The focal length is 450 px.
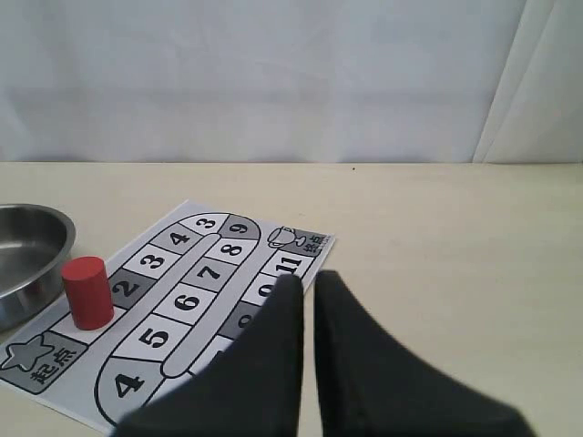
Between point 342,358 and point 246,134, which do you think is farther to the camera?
point 246,134

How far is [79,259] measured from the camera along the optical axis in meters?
0.391

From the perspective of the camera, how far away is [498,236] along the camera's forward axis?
538 millimetres

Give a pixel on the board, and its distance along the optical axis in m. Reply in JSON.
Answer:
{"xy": [187, 301], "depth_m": 0.426}

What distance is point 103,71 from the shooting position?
0.623 m

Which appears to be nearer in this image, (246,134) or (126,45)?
(126,45)

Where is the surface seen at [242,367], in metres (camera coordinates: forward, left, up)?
(0.072, 0.008, -0.026)

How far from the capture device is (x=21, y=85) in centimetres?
62.8

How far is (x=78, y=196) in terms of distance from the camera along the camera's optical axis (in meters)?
0.602

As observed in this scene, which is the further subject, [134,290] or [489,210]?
[489,210]

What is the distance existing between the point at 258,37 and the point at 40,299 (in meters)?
0.412

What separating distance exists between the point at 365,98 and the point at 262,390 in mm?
634

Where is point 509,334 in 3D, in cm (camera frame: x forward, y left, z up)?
(39.8, -19.2, -11.7)

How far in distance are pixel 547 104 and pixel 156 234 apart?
23.30 inches

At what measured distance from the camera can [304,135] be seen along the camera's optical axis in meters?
0.688

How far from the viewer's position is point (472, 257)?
49.9 cm

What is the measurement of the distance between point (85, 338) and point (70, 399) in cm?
6.1

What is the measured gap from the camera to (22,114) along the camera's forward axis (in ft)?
2.134
